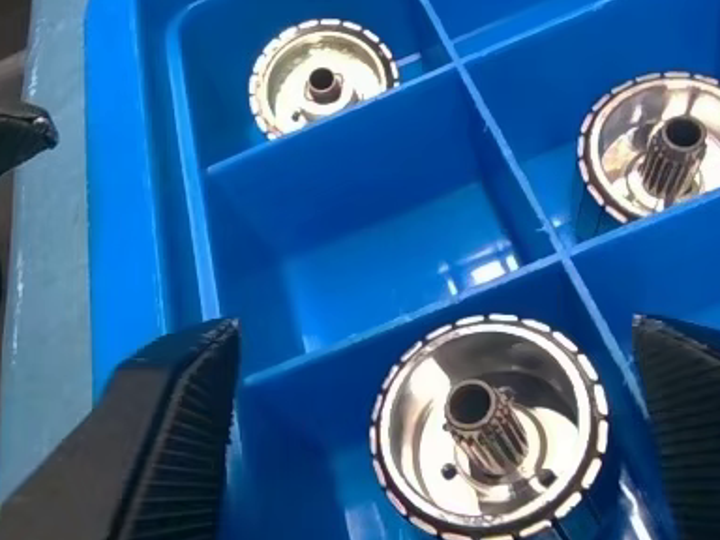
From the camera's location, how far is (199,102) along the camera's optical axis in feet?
0.546

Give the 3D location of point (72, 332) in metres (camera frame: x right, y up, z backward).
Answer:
(-0.074, -0.016, -0.188)

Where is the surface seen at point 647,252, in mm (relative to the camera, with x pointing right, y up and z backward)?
(47, 3, -122)

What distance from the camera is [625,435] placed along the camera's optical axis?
0.118 metres

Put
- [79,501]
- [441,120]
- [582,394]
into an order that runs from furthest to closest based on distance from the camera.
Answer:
[441,120]
[582,394]
[79,501]

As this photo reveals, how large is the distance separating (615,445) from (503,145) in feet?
0.182

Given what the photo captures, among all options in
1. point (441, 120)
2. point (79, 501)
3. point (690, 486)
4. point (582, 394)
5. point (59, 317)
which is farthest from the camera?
point (59, 317)

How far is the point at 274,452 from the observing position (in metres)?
0.124

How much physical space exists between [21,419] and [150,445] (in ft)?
0.408

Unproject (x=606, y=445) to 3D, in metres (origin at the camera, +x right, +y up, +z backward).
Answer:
(0.036, -0.026, -0.110)

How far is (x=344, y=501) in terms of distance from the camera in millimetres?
140

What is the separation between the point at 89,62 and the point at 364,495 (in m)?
0.107

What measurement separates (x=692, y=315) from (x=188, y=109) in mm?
109

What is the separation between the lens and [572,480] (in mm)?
108

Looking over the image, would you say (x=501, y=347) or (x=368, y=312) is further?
(x=368, y=312)

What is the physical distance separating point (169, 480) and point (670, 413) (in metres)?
0.062

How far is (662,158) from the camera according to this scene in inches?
5.24

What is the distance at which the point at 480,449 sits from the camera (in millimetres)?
111

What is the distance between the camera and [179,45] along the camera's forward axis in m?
0.171

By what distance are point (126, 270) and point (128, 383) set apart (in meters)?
0.046

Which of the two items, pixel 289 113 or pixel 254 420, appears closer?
pixel 254 420

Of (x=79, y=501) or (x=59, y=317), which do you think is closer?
(x=79, y=501)

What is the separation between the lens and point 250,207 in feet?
0.522
